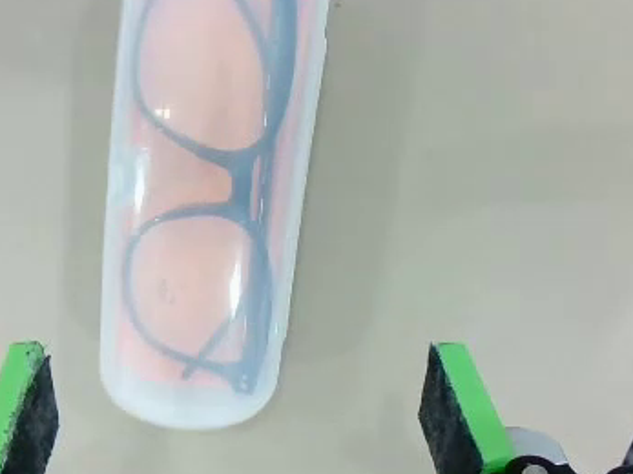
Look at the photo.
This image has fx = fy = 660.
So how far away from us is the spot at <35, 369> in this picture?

About 120mm.

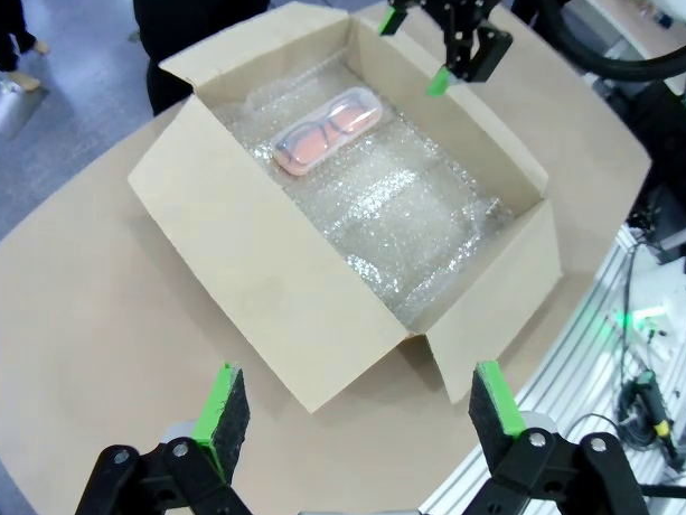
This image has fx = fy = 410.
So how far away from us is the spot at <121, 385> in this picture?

About 386mm.

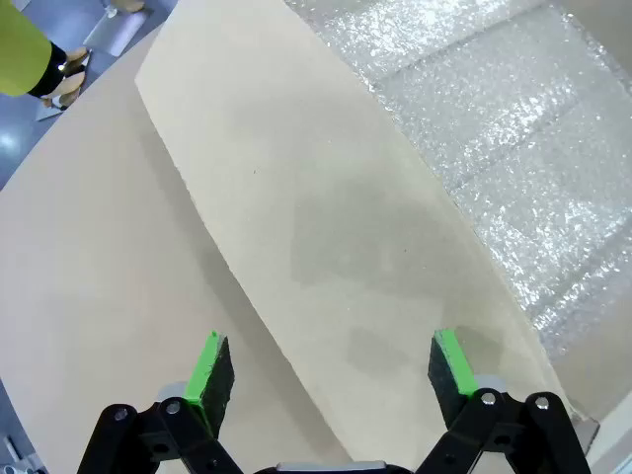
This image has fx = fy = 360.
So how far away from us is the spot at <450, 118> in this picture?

About 229mm.

